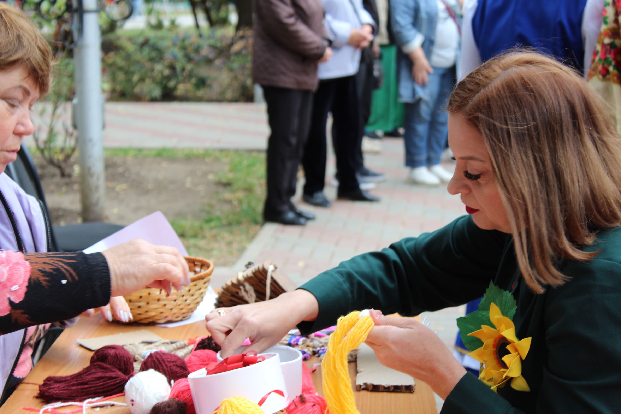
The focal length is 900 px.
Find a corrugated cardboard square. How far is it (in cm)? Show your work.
Location: (118, 339)
Endpoints: (76, 341), (161, 337)
Apparent size = sqrt((161 - 76)**2 + (341 - 337)**2) = 85 px
Real size ~ 20.0 cm
Distance from the camera = focal length * real size / apparent size = 900 * 20.0 / 85 = 211.8 cm
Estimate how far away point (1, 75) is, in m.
1.876
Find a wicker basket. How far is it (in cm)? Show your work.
Location: (177, 300)
Endpoints: (116, 321), (213, 270)
Apparent size = sqrt((213 - 116)**2 + (321 - 270)**2) = 110 px
Real size ~ 26.5 cm
Distance from the camera = focal length * real size / apparent size = 900 * 26.5 / 110 = 216.8 cm
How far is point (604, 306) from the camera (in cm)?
163.4
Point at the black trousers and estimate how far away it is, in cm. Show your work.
Location: (284, 143)
Endpoints: (277, 214), (290, 90)
Apparent size = sqrt((290 - 277)**2 + (214 - 90)**2) = 125 px
Real size ~ 66.4 cm
Distance from the camera = focal length * real size / apparent size = 900 * 66.4 / 125 = 478.1 cm
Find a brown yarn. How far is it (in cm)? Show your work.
Location: (84, 384)
Endpoints: (36, 395), (131, 375)
Apparent size = sqrt((131 - 36)**2 + (395 - 375)**2) = 97 px
Real size ~ 20.2 cm
Distance from the camera = focal length * real size / apparent size = 900 * 20.2 / 97 = 187.4 cm
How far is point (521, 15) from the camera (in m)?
2.956
